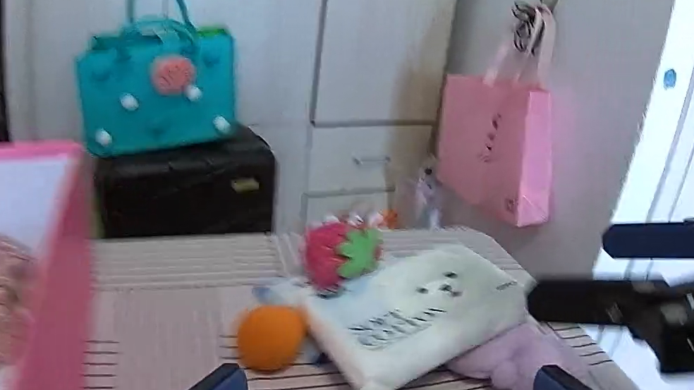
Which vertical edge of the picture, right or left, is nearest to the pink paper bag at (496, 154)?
right
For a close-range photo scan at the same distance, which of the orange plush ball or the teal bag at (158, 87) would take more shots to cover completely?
the teal bag
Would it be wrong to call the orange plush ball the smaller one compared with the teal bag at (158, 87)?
no
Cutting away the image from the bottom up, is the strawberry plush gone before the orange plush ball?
no
